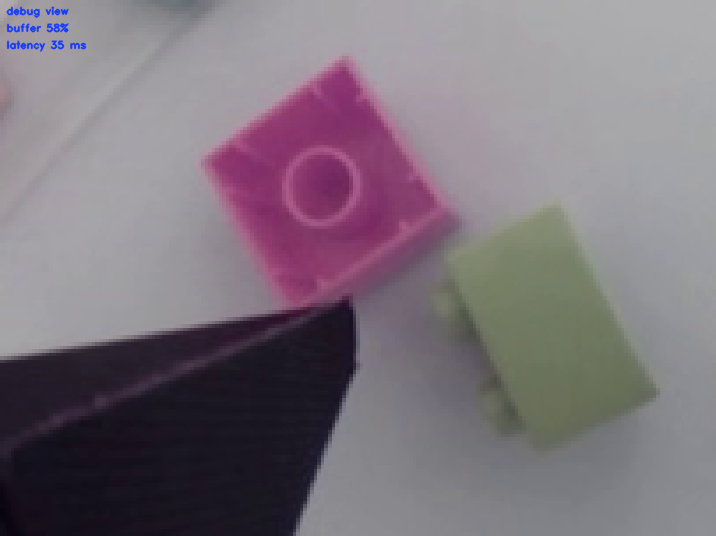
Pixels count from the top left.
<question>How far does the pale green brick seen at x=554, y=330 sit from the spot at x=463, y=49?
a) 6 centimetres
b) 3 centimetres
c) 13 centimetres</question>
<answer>a</answer>
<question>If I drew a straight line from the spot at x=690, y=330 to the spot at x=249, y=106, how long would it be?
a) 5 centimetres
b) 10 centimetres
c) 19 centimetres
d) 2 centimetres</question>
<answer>b</answer>
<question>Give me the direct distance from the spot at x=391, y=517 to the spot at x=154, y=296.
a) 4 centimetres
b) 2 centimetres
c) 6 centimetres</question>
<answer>c</answer>
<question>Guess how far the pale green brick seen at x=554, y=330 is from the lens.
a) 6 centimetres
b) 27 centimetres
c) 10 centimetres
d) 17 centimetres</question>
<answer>c</answer>
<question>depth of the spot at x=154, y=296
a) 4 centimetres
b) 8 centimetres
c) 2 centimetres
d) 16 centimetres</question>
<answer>d</answer>
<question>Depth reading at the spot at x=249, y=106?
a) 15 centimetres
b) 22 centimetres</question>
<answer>a</answer>
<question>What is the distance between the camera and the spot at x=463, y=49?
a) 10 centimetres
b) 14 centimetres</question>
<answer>b</answer>
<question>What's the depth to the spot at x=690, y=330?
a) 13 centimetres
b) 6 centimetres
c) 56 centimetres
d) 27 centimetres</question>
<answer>a</answer>
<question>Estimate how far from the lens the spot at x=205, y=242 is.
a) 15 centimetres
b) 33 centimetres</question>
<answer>a</answer>
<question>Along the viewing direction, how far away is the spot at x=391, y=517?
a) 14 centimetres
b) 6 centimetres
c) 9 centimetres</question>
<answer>a</answer>
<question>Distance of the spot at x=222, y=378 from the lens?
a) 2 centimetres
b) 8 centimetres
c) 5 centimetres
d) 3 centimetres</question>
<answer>b</answer>
